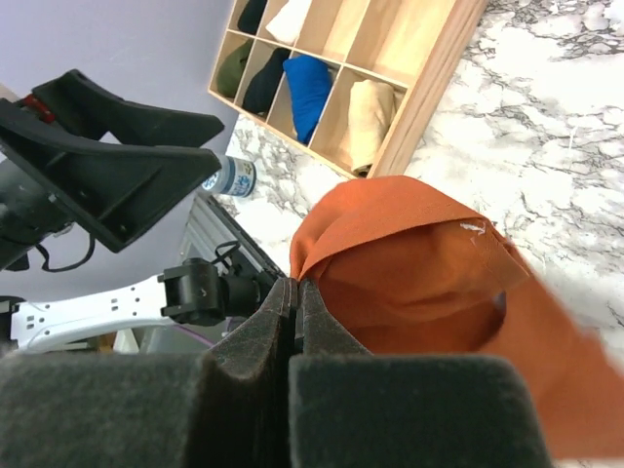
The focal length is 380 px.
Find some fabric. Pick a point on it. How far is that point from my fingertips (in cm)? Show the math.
Where the fingertips would meet: pixel (300, 287), depth ≈ 14.9 cm
Fabric: pixel (308, 77), depth ≈ 49.5 cm
Ahead = object depth - fingertip depth = 49.5 - 14.9 = 34.6 cm
Right of the fingertips ≈ -0.3 cm
Down from the fingertips ≈ -22.6 cm
Total distance = √(ahead² + right² + down²) = √(34.6² + (-0.3)² + (-22.6)²) = 41.3 cm
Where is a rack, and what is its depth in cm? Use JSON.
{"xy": [406, 44], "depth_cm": 44.3}
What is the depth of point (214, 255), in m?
0.725
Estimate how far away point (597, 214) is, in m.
0.300
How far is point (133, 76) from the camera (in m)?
0.629
